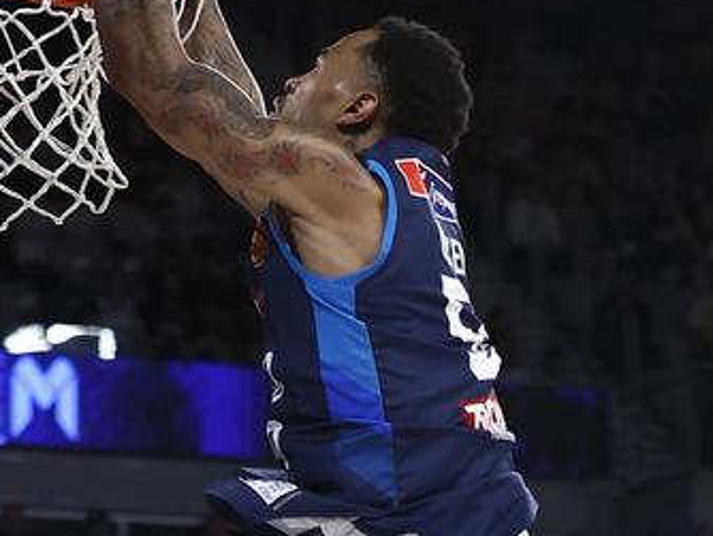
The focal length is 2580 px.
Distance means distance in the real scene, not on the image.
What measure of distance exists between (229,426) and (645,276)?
166 inches

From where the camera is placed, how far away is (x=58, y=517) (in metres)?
14.2

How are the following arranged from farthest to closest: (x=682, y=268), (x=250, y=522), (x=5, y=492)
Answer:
(x=682, y=268) → (x=5, y=492) → (x=250, y=522)

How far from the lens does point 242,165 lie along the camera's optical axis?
4.41 meters

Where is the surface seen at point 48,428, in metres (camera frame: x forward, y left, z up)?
(15.13, 1.81, -0.94)

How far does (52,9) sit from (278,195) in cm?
121

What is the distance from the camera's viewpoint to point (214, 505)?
4.31 m

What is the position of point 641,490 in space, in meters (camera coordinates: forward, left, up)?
(16.93, -1.86, -1.45)

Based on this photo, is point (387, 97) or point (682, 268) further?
point (682, 268)

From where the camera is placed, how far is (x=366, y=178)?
4.38m

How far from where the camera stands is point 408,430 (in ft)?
14.3

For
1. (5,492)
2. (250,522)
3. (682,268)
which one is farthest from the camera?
(682,268)

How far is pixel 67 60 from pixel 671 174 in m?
14.8

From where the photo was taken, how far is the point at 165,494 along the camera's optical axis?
1552 centimetres

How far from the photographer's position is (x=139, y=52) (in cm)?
461

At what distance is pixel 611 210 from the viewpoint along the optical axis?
19.1 m

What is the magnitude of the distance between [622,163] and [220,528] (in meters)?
6.58

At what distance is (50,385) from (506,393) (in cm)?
286

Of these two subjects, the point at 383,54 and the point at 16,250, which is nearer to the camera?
the point at 383,54

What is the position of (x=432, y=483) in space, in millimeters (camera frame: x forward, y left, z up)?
(4355, -128, -363)

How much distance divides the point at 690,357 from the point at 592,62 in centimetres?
410

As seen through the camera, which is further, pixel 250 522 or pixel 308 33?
pixel 308 33

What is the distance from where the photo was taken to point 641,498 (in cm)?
1691
